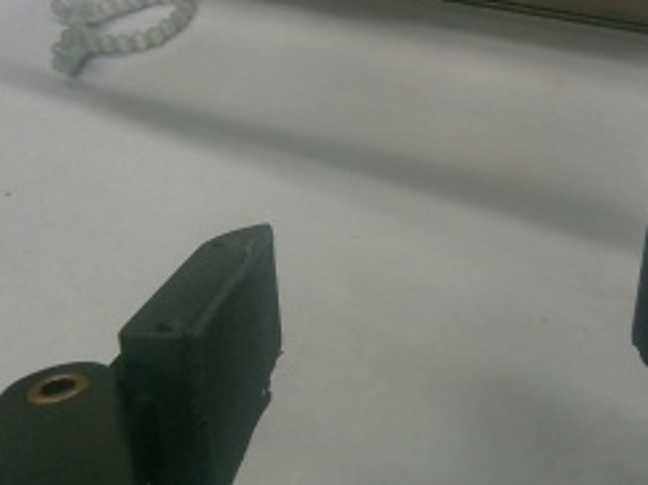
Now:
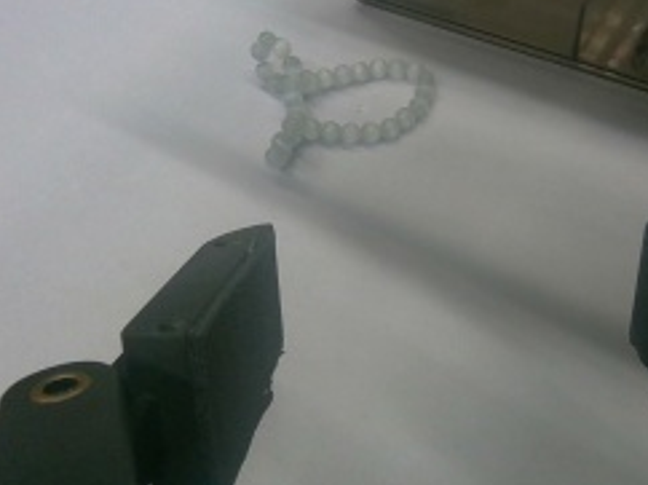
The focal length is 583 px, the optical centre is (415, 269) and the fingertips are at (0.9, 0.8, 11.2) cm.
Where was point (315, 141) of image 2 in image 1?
[98, 53]
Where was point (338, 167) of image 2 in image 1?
[117, 69]
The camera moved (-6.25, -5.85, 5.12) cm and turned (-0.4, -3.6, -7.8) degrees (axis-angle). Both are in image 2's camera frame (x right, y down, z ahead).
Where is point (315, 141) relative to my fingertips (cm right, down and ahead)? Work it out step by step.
In image 1: (98, 53)
Lens distortion: small
Corrected for the turn = (98, 53) rotated by (0.4, 3.6, 7.8) degrees = (174, 17)
Disparity in x = 174 − 315 = -141 px
Pixels from centre = 174 − 415 = -241 px
Depth = (focal length × move right − pixels from centre × move ahead) ÷ disparity = (583 × (-6.25) − (-241) × 5.12) ÷ (-141) = (-3643.75 − (-1233.92)) ÷ (-141) = -2409.83 ÷ (-141) = 17.1 cm
Right of the camera = (x − centre x) × depth ÷ focal length = (315 − 415) × 17.1 ÷ 583 = -2.9 cm
Down from the camera = (y − centre y) × depth ÷ focal length = (141 − 269) × 17.1 ÷ 583 = -3.8 cm
From the fingertips = (right, down, depth) − fingertips = (-2.9, -3.8, 17.1) − (0.9, 0.8, 11.2) = (-3.8, -4.6, 5.9) cm
Is that point where the fingertips would close? no
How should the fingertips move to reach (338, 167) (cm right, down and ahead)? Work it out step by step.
In image 1: (117, 69)
Lens distortion: small
Corrected for the turn = (117, 69) rotated by (0.4, 3.6, 7.8) degrees = (190, 35)
Disparity in x = 190 − 338 = -148 px
Pixels from centre = 190 − 415 = -225 px
Depth = (focal length × move right − pixels from centre × move ahead) ÷ disparity = (583 × (-6.25) − (-225) × 5.12) ÷ (-148) = (-3643.75 − (-1152)) ÷ (-148) = -2491.75 ÷ (-148) = 16.8 cm
Right of the camera = (x − centre x) × depth ÷ focal length = (338 − 415) × 16.8 ÷ 583 = -2.2 cm
Down from the camera = (y − centre y) × depth ÷ focal length = (167 − 269) × 16.8 ÷ 583 = -2.9 cm
From the fingertips = (right, down, depth) − fingertips = (-2.2, -2.9, 16.8) − (0.9, 0.8, 11.2) = (-3.1, -3.7, 5.6) cm
Is that point where the fingertips would close? no
